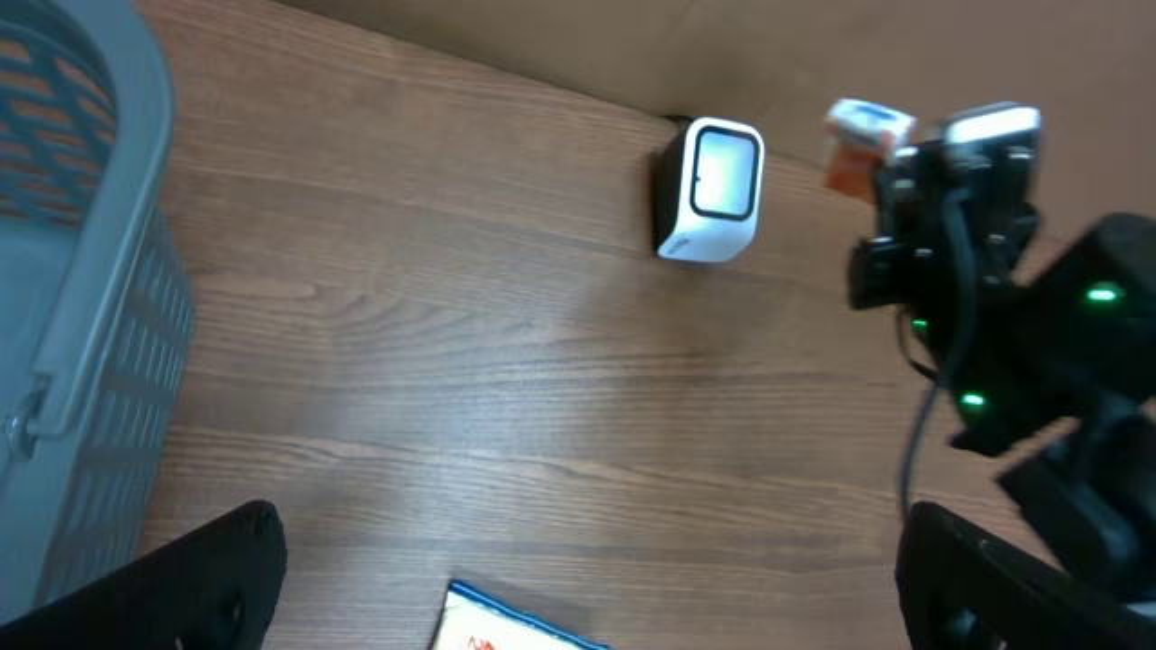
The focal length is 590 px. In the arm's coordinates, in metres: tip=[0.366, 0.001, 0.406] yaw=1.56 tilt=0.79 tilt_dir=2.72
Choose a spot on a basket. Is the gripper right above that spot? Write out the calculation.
Basket: at (94, 280)
Spot straight below the gripper: (384, 485)
Gap right in the picture: about -0.122 m
Gap up in the picture: about 0.073 m
Picture right, in the arm's axes = (cos(yaw), sin(yaw)) = (cos(1.56), sin(1.56)) = (0.011, 1.000)
Picture up, in the arm's axes = (-sin(yaw), cos(yaw)) = (-1.000, 0.011)
Move = gap right * picture right + gap up * picture up = -0.122 * (0.011, 1.000) + 0.073 * (-1.000, 0.011) = (-0.074, -0.121) m
New position = tip + move = (0.366, 0.001) + (-0.074, -0.121) = (0.292, -0.120) m
Length of the move = sqrt((-0.074)^2 + (-0.121)^2) = 0.142 m
Lined up (within 0.02 m)? 0.142 >= 0.02, so no
